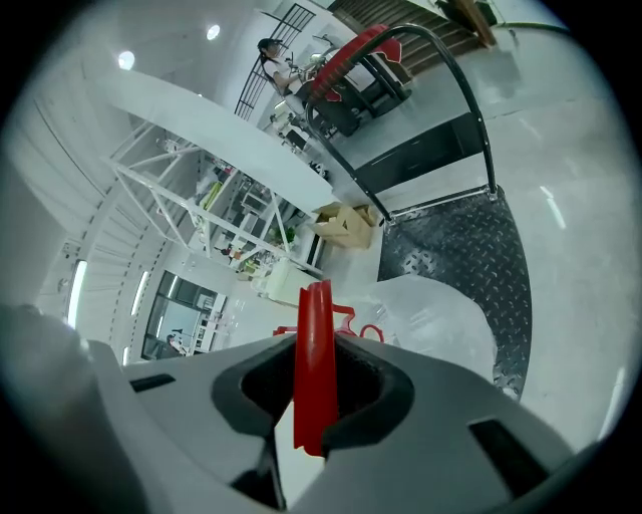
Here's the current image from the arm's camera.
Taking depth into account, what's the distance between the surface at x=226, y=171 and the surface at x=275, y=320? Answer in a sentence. As the crow flies, the surface at x=226, y=171 to the surface at x=275, y=320 is 1692 millimetres.
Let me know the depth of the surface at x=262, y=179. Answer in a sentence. Relative to the camera, the surface at x=262, y=179 sits at a depth of 1015 millimetres.
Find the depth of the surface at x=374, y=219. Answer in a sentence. The camera sees the surface at x=374, y=219 at a depth of 1062 millimetres.
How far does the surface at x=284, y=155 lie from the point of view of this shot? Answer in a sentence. The picture puts the surface at x=284, y=155 at a depth of 978 millimetres.
